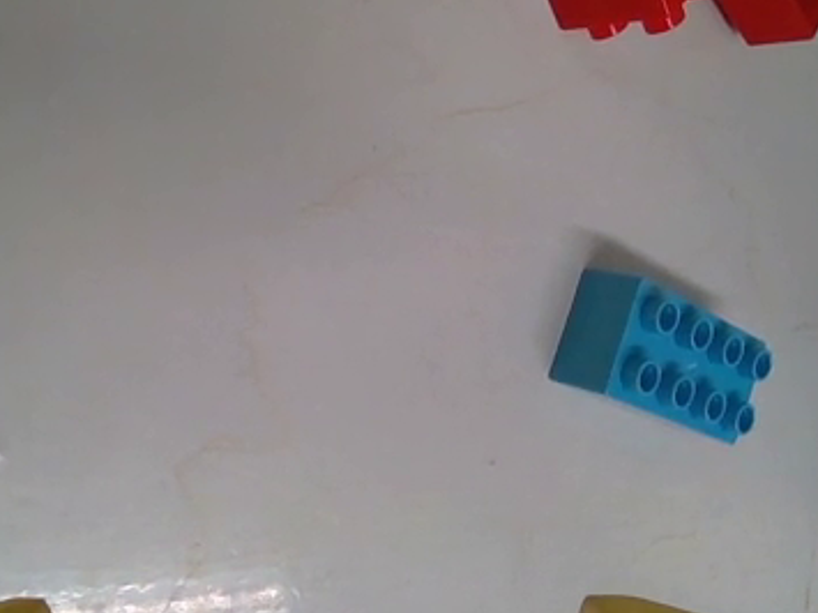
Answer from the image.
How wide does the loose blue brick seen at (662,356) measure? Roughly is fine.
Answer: 3 centimeters
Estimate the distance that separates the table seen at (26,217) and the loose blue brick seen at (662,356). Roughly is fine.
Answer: 16 centimeters
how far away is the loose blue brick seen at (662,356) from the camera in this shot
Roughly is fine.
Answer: 24 centimeters
